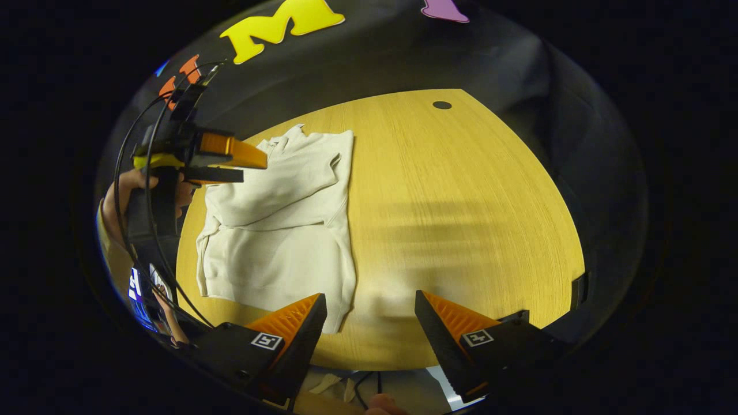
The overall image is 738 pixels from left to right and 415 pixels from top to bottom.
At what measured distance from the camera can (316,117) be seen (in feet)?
1.686

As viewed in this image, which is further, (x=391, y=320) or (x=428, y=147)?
(x=428, y=147)

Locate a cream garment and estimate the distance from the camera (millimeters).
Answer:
(282,225), 303 millimeters

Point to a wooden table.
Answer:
(461,213)

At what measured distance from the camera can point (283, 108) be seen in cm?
51.3

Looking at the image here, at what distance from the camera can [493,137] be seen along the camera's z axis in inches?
12.54

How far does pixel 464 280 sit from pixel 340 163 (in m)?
0.315

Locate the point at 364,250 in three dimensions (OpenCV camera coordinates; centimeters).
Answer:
(-0.8, 6.4, 26.5)

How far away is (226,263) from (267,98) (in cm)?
61.1

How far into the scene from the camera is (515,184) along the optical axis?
254 millimetres

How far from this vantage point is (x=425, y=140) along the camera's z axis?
35.0cm

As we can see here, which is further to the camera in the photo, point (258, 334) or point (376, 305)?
point (376, 305)

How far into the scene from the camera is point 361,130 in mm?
413

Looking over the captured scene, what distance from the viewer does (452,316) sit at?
93 millimetres

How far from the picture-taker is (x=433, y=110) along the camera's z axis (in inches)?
16.06

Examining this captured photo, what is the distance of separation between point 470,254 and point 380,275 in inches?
5.15

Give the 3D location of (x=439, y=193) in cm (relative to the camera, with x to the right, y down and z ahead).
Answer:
(11.1, -3.4, 28.2)

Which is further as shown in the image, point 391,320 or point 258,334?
point 391,320
